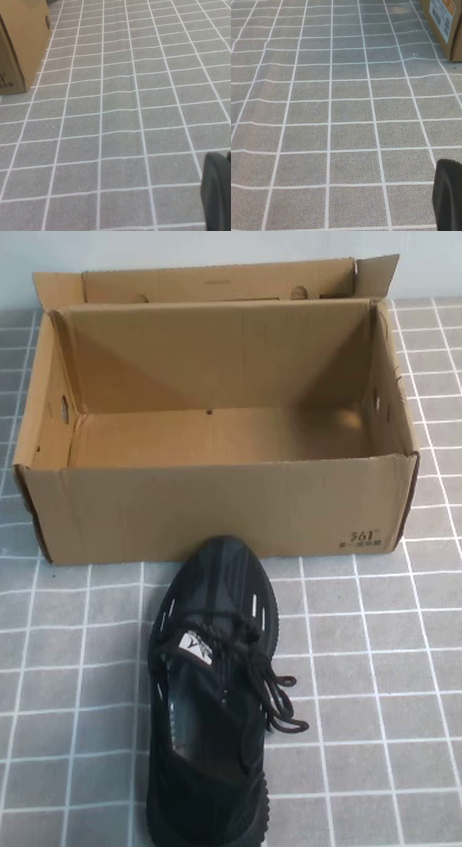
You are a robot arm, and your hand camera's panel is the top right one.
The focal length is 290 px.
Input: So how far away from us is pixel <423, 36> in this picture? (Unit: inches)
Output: 17.5
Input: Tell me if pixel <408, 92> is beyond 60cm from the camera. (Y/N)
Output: N.
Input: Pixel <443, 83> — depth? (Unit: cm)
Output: 35.6
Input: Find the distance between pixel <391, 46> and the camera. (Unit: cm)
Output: 42.5
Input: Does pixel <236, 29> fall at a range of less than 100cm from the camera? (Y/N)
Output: Y.
